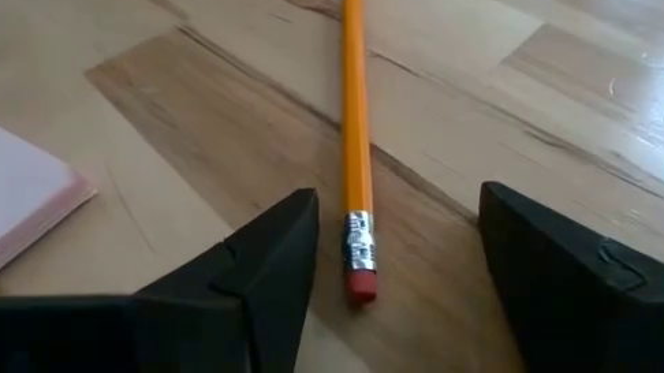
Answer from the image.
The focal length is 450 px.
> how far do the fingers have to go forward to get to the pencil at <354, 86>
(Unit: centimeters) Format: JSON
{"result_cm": 2.6}
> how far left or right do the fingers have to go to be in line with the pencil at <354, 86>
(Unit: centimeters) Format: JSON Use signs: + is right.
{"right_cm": -1.3}
